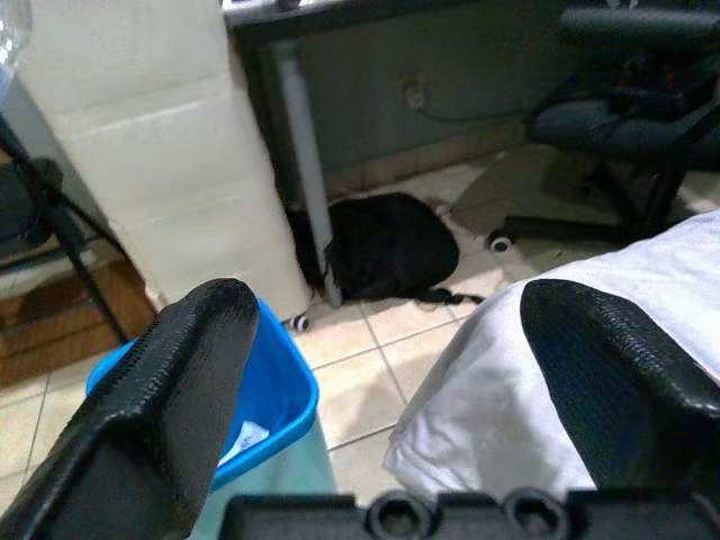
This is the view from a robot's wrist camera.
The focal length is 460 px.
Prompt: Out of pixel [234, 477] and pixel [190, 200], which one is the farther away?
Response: Pixel [190, 200], I'd say.

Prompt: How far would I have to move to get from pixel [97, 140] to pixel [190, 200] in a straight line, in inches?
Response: That's roughly 6.5 inches.

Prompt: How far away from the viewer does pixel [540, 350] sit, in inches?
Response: I'd say 3.7 inches.

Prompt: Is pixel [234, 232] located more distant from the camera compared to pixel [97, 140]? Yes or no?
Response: yes

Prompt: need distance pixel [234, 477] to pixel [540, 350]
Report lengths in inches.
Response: Approximately 18.6 inches.

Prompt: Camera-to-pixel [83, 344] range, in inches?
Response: Around 43.5 inches.

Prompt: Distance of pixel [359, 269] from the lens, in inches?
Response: Roughly 39.6 inches from the viewpoint.

